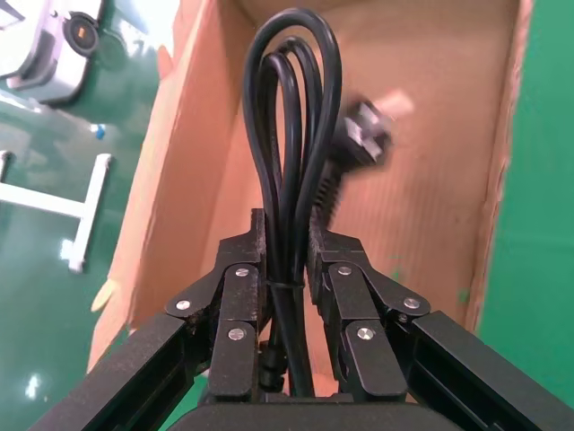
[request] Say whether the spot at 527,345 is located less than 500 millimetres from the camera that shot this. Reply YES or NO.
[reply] YES.
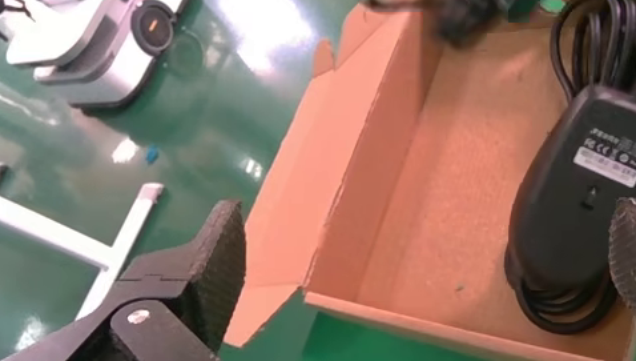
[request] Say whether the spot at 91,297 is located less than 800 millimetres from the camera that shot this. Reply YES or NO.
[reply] NO.
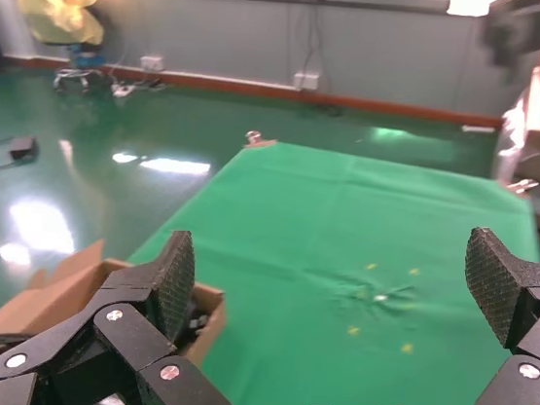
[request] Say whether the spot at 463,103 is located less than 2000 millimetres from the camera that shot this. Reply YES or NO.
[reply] NO.
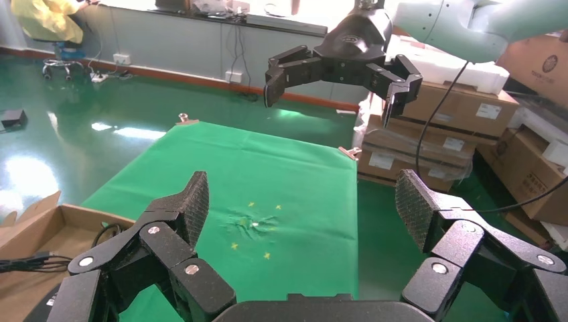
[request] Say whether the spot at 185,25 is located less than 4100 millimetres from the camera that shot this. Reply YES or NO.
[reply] YES.
